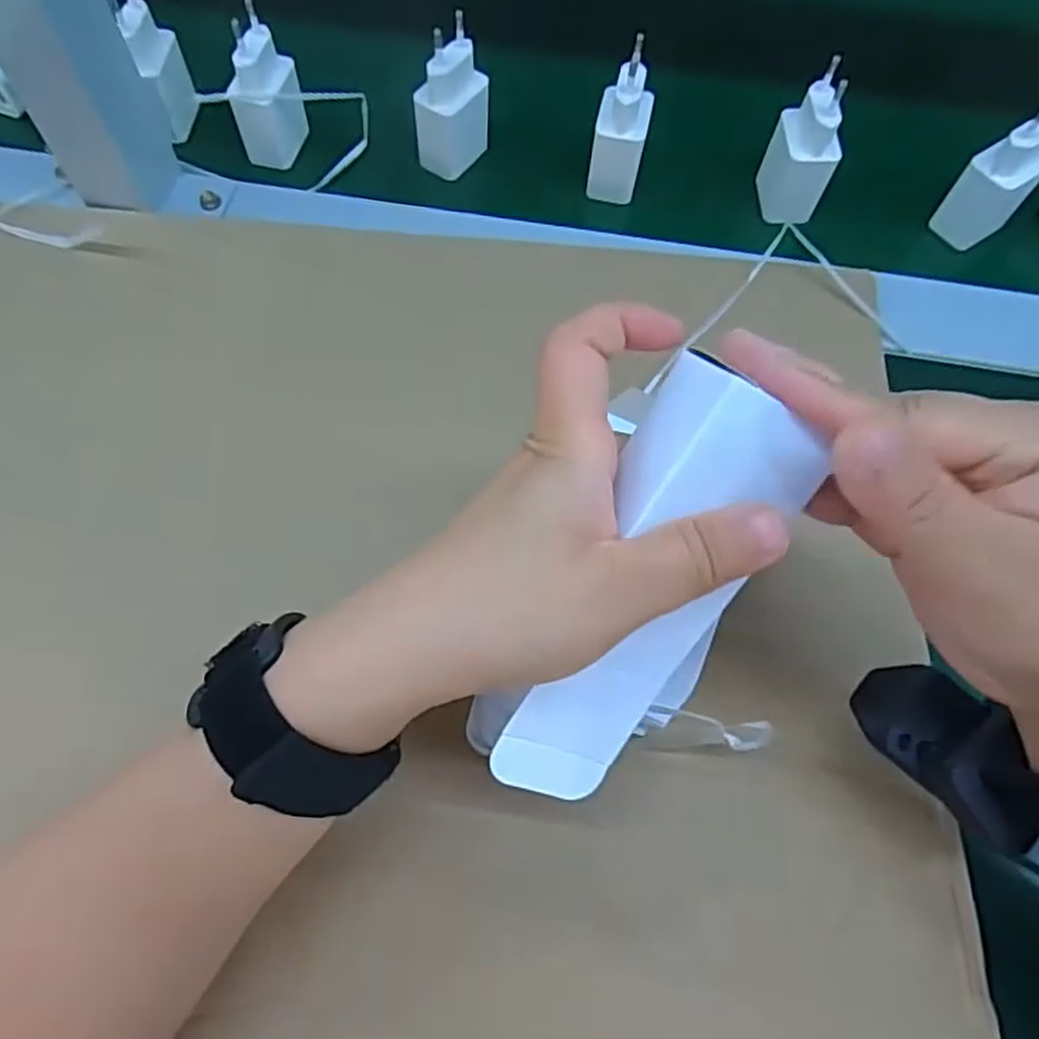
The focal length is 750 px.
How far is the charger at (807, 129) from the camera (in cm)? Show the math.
Endpoints: (839, 55), (769, 224)
Physical size ≈ 9.9 cm
Size in pixels = √((839 - 769)² + (224 - 55)²) = 183 px
Depth = focal length × physical size / size in pixels = 750 × 9.9 / 183 = 40.6 cm
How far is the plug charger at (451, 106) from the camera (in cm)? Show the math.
Endpoints: (455, 11), (455, 180)
Physical size ≈ 9.4 cm
Size in pixels = 180 - 11 = 169 px
Depth = focal length × physical size / size in pixels = 750 × 9.4 / 169 = 41.7 cm
